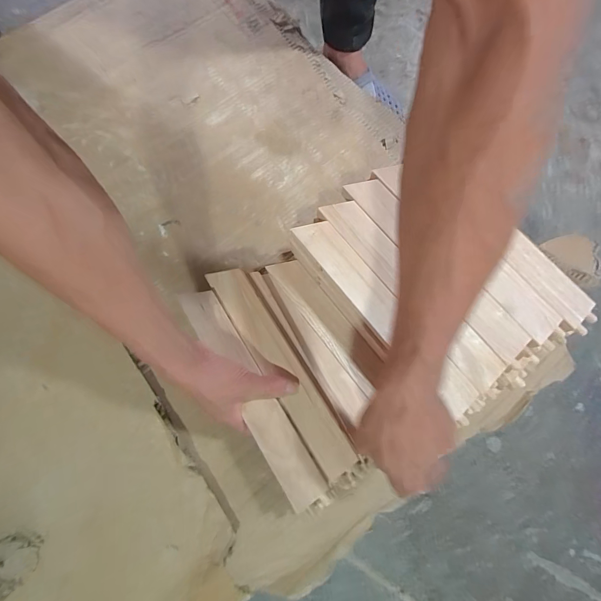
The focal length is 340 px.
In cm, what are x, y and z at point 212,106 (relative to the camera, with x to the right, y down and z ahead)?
(-15.0, -33.3, 57.5)

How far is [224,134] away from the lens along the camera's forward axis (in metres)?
0.565

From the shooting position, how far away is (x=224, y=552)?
40.4 cm

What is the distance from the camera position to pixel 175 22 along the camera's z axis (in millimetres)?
611

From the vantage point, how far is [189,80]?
586 mm

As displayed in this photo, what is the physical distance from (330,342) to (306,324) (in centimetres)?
4.0

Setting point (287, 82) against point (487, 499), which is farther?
point (287, 82)

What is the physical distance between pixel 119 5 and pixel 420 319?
2.584 ft

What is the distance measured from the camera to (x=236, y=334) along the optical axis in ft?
1.366

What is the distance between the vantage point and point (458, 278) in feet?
0.721

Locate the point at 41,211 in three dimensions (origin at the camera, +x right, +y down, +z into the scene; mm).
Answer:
(-183, -63, 238)

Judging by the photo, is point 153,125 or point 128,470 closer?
point 128,470

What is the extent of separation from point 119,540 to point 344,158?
0.628 m

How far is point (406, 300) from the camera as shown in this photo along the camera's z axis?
9.88 inches

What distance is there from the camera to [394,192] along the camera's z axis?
0.435 m

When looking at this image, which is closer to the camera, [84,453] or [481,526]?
[84,453]

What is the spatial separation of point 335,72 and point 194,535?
742mm

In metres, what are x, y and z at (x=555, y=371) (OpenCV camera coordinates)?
(0.350, 0.097, 0.460)

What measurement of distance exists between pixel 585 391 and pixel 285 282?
0.551 metres

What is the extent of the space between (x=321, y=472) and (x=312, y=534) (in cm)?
11.4

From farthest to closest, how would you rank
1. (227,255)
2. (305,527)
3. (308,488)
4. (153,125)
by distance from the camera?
(153,125), (227,255), (305,527), (308,488)

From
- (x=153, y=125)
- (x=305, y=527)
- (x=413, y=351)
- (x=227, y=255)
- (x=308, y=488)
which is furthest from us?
(x=153, y=125)

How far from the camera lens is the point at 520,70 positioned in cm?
16.2
